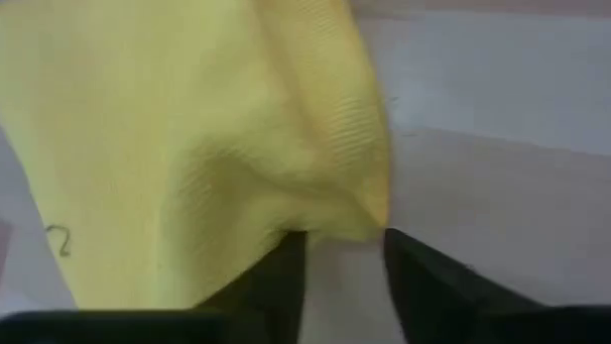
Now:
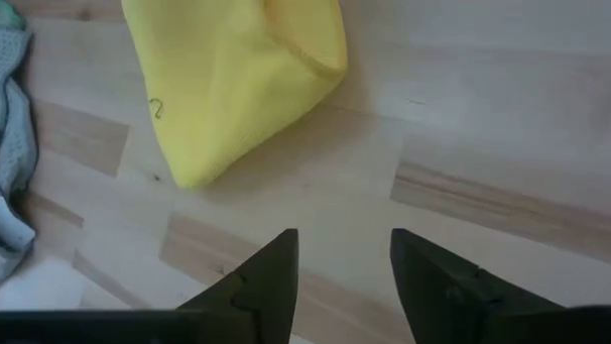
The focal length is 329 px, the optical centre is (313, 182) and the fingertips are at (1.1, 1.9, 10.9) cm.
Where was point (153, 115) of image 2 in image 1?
[56, 250]
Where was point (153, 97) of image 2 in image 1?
[53, 223]
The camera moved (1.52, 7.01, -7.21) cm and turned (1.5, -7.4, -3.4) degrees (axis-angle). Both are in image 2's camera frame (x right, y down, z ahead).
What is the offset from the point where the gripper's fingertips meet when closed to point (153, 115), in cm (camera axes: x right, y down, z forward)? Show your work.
Same point in image 1: (56, 250)
Lens distortion: small
With the camera's turn undone = (56, 250) rotated by (-1.5, 7.4, 3.4) degrees = (114, 240)
Parallax in y = 240 - 115 = 125 px
Pixels from centre = 240 - 182 = 58 px
Depth = (focal length * move down - pixels from centre * move ahead) / parallax = (329 * 7.01 - 58 * (-7.21)) / 125 = (2306.29 - (-418.18)) / 125 = 2724.47 / 125 = 21.8 cm
Right of the camera = (x - centre x) * depth / focal length = (153 - 313) * 21.8 / 329 = -10.6 cm
Down from the camera = (y - centre y) * depth / focal length = (115 - 182) * 21.8 / 329 = -4.4 cm
Offset = (right, down, depth) - fingertips = (-10.6, -4.4, 21.8) - (1.1, 1.9, 10.9) = (-11.7, -6.3, 10.9) cm
Between the fingers? no
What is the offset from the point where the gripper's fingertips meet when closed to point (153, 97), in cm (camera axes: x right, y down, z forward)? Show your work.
Same point in image 1: (53, 223)
Lens distortion: small
With the camera's turn undone = (53, 223) rotated by (-1.5, 7.4, 3.4) degrees = (113, 215)
Parallax in y = 215 - 97 = 118 px
Pixels from centre = 215 - 182 = 33 px
Depth = (focal length * move down - pixels from centre * move ahead) / parallax = (329 * 7.01 - 33 * (-7.21)) / 118 = (2306.29 - (-237.93)) / 118 = 2544.22 / 118 = 21.6 cm
Right of the camera ~ -10.6 cm
Down from the camera ~ -5.7 cm
Offset = (right, down, depth) - fingertips = (-10.6, -5.7, 21.6) - (1.1, 1.9, 10.9) = (-11.7, -7.6, 10.7) cm
Between the fingers? no
